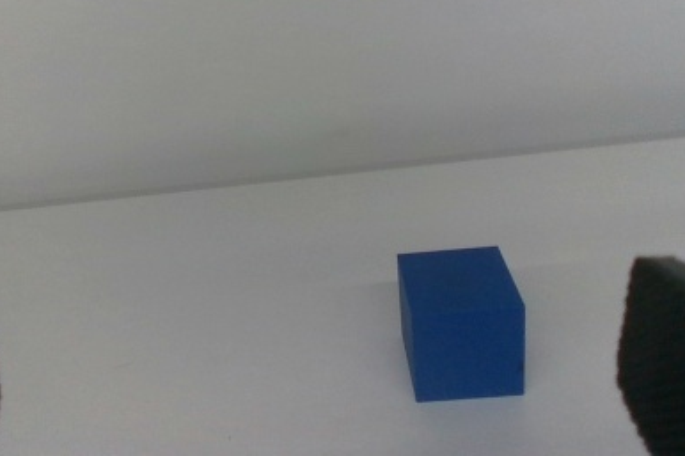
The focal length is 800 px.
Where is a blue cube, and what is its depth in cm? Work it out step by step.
Position in the image: (460, 298)
Endpoints: (458, 251), (468, 397)
Apparent size = √((468 − 458)² + (397 − 251)²) = 146 px
Actual size ≈ 6.7 cm
Distance from the camera = focal length × actual size / apparent size = 800 × 6.7 / 146 = 36.7 cm
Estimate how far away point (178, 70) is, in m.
0.612
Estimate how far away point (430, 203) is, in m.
0.545
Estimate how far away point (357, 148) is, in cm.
64.2
